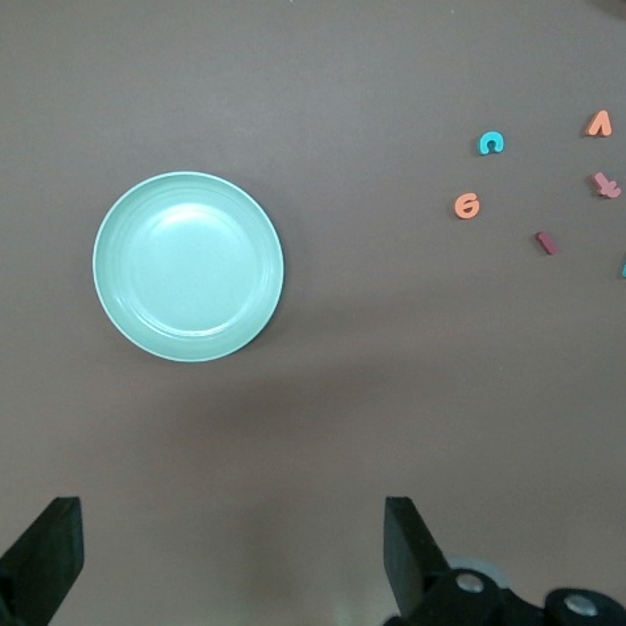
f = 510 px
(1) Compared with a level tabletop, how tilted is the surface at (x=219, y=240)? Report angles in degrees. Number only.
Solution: 1
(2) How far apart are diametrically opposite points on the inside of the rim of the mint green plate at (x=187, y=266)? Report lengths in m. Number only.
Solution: 0.185
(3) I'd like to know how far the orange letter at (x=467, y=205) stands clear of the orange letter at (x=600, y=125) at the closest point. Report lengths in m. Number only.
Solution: 0.126
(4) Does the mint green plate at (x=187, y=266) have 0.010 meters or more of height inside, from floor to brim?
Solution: yes
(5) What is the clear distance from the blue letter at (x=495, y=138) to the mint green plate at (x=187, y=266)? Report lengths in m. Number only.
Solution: 0.225
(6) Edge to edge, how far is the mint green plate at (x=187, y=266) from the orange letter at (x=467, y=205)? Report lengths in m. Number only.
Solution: 0.186
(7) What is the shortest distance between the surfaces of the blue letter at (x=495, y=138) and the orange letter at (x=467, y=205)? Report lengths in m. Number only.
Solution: 0.040
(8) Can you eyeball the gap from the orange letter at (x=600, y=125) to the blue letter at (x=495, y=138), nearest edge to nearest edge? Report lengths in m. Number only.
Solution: 0.087
